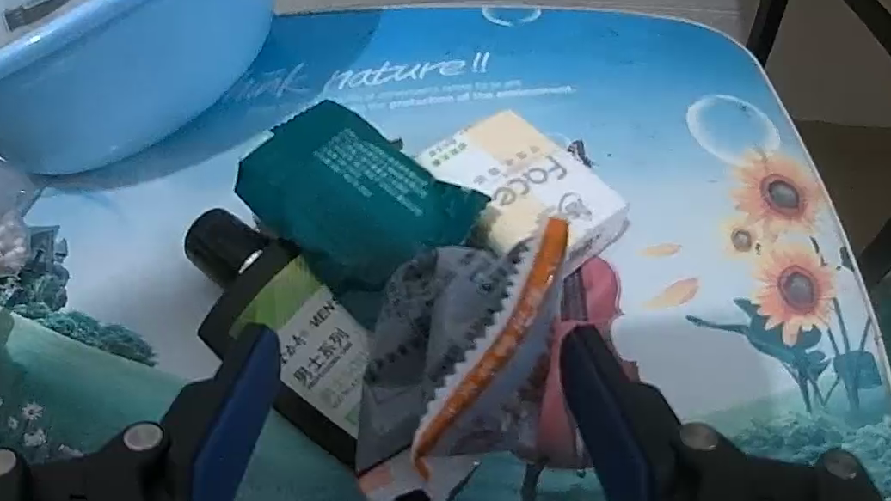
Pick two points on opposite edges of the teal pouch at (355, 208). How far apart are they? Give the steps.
Actual span ≈ 4.6 cm
Edges: (307, 260), (408, 154)
Span in the image = √((408 - 307)² + (260 - 154)²) = 146 px
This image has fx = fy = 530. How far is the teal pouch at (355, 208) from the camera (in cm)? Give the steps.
Distance from the camera = focal length · actual span / span in the image = 530 · 4.6 / 146 = 16.7 cm
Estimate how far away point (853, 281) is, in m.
0.152
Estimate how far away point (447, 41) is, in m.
0.274
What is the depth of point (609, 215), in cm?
16.1
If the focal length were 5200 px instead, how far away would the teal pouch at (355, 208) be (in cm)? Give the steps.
Distance from the camera = focal length · actual span / span in the image = 5200 · 4.6 / 146 = 163.8 cm
